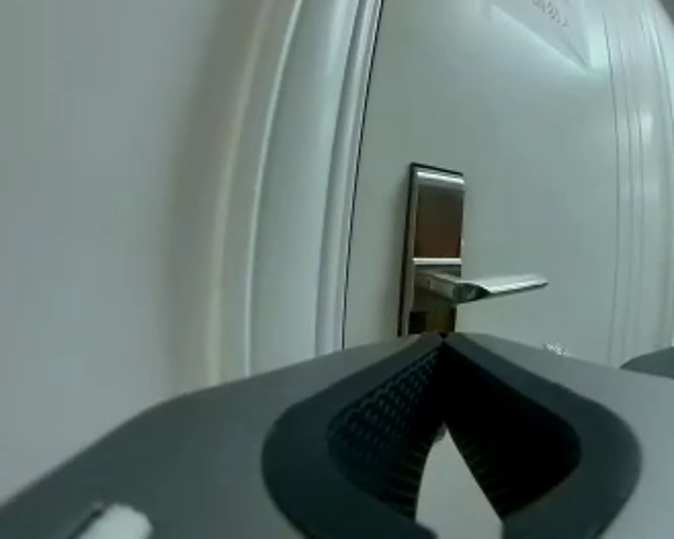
estimated depth of the spot at (449, 447): 37.6 cm
depth at the lock plate: 31.5 cm
